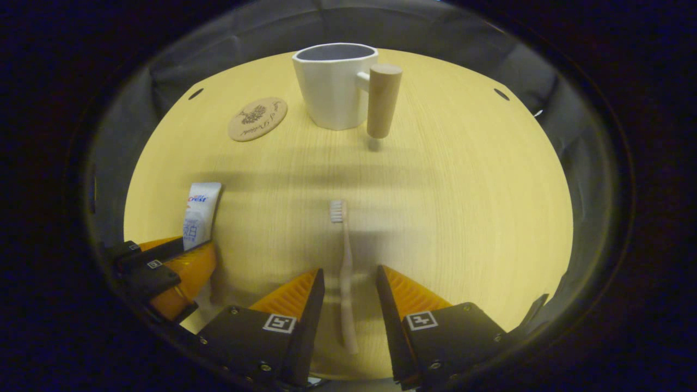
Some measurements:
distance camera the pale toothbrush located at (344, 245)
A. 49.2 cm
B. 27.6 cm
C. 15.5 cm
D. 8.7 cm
C. 15.5 cm
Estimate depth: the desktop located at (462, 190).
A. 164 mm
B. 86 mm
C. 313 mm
A. 164 mm
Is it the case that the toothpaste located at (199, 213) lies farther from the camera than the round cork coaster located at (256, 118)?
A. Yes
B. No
B. No
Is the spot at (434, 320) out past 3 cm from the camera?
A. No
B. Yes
B. Yes
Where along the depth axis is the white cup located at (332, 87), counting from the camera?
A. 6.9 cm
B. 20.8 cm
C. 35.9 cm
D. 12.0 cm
D. 12.0 cm
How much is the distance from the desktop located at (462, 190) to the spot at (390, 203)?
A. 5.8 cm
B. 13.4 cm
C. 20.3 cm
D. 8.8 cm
D. 8.8 cm
